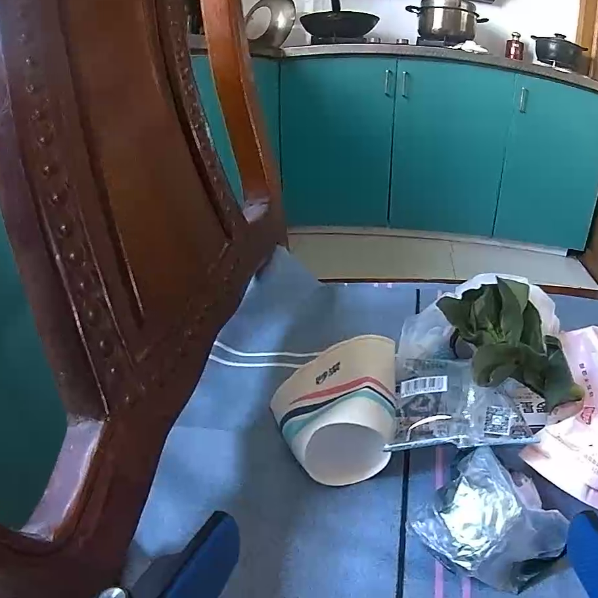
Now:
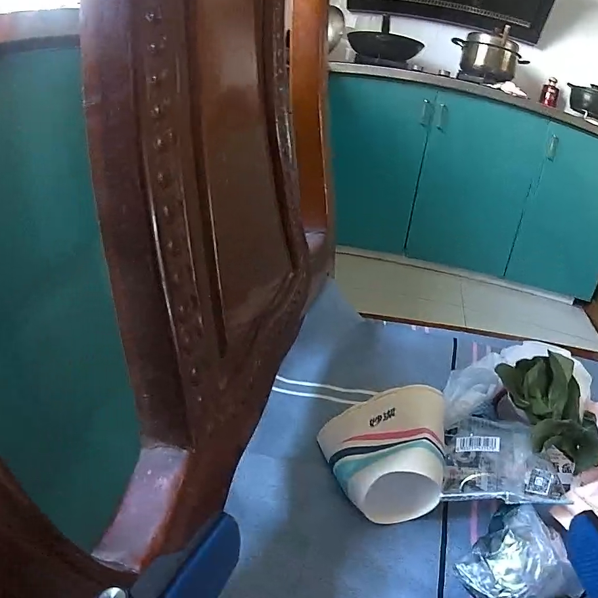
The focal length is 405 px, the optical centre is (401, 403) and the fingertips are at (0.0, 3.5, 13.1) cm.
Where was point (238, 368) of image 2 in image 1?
[163, 339]
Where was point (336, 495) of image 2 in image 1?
[288, 459]
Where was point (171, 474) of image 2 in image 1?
[89, 445]
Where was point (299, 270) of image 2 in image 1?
[234, 238]
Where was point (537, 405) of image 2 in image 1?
[488, 336]
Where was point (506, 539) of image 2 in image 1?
[460, 488]
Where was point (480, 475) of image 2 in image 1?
[428, 420]
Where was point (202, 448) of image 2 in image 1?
[119, 416]
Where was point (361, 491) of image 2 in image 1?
[302, 450]
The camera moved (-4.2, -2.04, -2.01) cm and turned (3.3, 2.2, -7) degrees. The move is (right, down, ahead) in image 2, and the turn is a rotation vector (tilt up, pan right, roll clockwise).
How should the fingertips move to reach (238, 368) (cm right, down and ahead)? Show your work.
Match in image 1: (163, 339)
Lens distortion: too large to triangulate
Depth ≈ 19.9 cm
Right of the camera ≈ -8.5 cm
Down from the camera ≈ -1.8 cm
Offset = (right, down, depth) - fingertips = (-8.5, -1.8, 19.9) - (0.0, 3.5, 13.1) = (-8.5, -5.3, 6.8) cm
Between the fingers? no
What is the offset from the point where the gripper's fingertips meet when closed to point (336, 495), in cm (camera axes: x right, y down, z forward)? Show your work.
Match in image 1: (288, 459)
Lens distortion: small
Without the rotation = (288, 459) rotated by (-3.3, -2.2, 7) degrees = (262, 468)
Parallax in x = 262 - 336 = -74 px
Pixels from centre = 262 - 401 = -139 px
Depth = (focal length × move right - pixels from centre × move ahead) / parallax = (405 × (-4.2) - (-139) × (-2.01)) / (-74) = (-1701 - 279.39) / (-74) = -1980.39 / (-74) = 26.8 cm
Right of the camera ≈ -4.4 cm
Down from the camera ≈ 6.3 cm
Offset = (right, down, depth) - fingertips = (-4.4, 6.3, 26.8) - (0.0, 3.5, 13.1) = (-4.4, 2.8, 13.7) cm
Between the fingers? no
